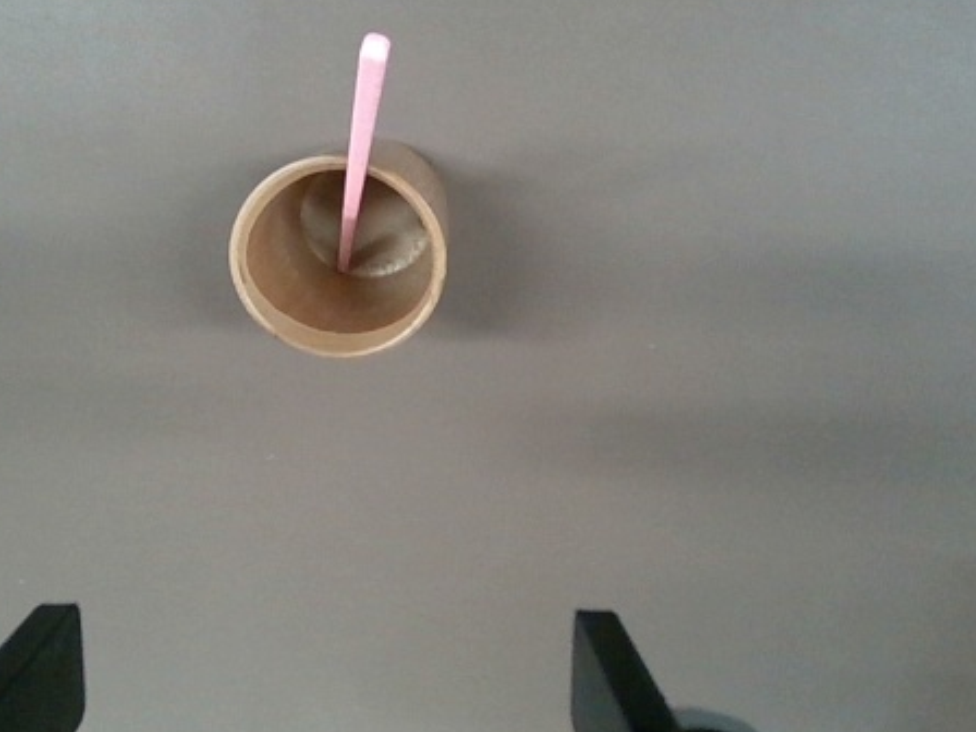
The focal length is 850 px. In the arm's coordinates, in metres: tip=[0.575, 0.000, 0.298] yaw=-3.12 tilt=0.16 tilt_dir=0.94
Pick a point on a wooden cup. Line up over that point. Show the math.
Wooden cup: at (325, 310)
Where the gripper would land: (417, 301)
Error right in the image ≈ -0.037 m
Error up in the image ≈ 0.014 m
Image right, in the arm's axes = (cos(yaw), sin(yaw)) = (cos(-3.12), sin(-3.12)) = (-1.000, -0.022)
Image up, in the arm's axes = (-sin(yaw), cos(yaw)) = (0.022, -1.000)
Move = error right × image right + error up × image up = -0.037 × (-1.000, -0.022) + 0.014 × (0.022, -1.000) = (0.037, -0.013) m
New position = tip + move = (0.575, 0.000) + (0.037, -0.013) = (0.612, -0.013) m
Distance to move = √(0.037² + (-0.013)²) = 0.039 m
Lined up already (within 0.02 m)? 0.039 ≥ 0.02, so no
